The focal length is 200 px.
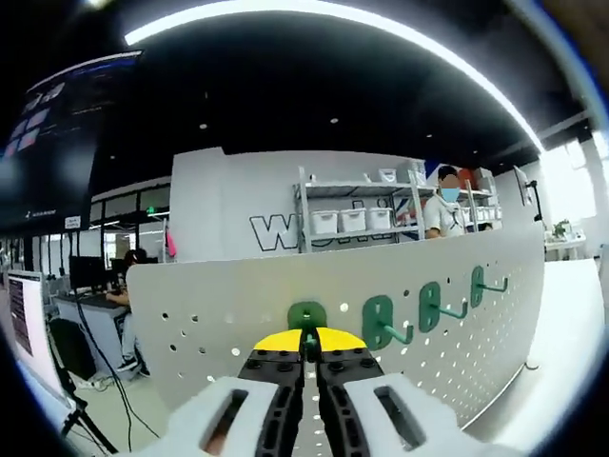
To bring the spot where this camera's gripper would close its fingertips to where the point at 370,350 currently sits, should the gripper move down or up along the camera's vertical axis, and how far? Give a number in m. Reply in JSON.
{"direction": "down", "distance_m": 0.037}

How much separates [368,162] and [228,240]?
2.399m

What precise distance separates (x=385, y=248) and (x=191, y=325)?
0.146 m

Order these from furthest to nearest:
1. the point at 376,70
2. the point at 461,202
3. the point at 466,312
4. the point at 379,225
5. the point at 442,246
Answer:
1. the point at 461,202
2. the point at 379,225
3. the point at 376,70
4. the point at 442,246
5. the point at 466,312

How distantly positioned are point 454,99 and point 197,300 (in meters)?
3.198

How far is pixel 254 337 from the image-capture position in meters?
0.118

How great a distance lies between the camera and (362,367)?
0.201 ft

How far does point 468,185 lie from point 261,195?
11.497ft

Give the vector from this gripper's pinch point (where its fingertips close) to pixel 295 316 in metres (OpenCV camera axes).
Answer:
(-0.004, 0.001, -0.004)

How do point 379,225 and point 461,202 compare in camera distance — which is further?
point 461,202

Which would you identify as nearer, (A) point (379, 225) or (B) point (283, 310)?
(B) point (283, 310)

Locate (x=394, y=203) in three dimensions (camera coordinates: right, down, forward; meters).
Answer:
(1.369, -0.485, 2.890)

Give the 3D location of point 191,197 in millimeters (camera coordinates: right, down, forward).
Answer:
(-1514, -490, 2334)

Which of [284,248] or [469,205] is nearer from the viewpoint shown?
[284,248]

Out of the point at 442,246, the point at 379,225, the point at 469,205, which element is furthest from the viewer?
the point at 469,205

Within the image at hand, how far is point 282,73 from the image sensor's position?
1.552 metres

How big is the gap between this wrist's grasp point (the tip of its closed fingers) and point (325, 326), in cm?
1.8

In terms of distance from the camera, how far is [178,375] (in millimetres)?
105

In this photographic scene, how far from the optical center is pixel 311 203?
266.8 centimetres

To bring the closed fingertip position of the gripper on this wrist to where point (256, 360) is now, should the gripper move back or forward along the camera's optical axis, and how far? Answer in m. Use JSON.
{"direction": "back", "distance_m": 0.053}

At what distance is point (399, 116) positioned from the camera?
218.4cm

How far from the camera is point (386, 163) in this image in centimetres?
304.0

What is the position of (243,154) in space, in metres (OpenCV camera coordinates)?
(-0.910, -1.153, 2.655)

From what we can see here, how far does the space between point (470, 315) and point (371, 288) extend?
13.6 centimetres

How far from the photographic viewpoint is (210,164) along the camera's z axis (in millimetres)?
2474

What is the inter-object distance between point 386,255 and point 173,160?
3.191 metres

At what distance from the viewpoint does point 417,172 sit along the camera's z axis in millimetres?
2497
